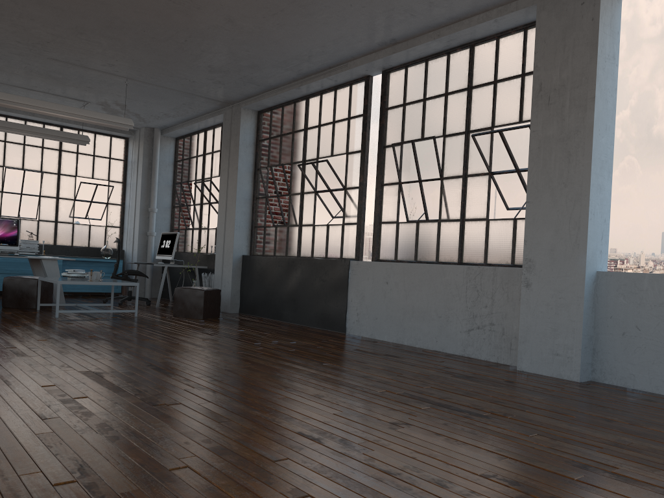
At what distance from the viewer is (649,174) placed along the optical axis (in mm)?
30164

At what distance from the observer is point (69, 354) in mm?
4509

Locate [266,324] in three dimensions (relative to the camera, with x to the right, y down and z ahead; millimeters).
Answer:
(-848, 775, 7482)

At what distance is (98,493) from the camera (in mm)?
1922

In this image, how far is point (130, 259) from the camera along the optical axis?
11.2m

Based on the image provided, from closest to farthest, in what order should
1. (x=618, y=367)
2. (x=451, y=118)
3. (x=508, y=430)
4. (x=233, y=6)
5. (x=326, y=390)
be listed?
(x=508, y=430) → (x=326, y=390) → (x=618, y=367) → (x=233, y=6) → (x=451, y=118)

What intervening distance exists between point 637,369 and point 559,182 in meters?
1.58

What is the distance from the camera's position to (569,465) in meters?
2.48

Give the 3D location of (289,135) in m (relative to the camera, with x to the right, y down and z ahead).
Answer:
(-0.62, -1.88, 8.36)

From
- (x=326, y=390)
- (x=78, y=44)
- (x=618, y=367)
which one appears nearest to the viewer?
(x=326, y=390)

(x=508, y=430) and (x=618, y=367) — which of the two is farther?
(x=618, y=367)

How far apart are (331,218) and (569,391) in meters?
37.6

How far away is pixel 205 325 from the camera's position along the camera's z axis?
6.97 meters

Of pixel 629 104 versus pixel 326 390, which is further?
pixel 629 104

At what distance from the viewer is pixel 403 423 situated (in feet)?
9.94

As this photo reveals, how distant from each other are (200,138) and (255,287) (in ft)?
11.8

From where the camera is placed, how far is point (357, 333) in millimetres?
6820

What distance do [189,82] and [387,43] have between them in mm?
3160

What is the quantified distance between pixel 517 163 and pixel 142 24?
164 inches

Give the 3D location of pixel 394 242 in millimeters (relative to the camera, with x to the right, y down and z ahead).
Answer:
(720, -255, 6616)

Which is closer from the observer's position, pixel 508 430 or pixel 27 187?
pixel 508 430

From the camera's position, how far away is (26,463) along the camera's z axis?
2.16 metres

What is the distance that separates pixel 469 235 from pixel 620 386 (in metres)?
2.03
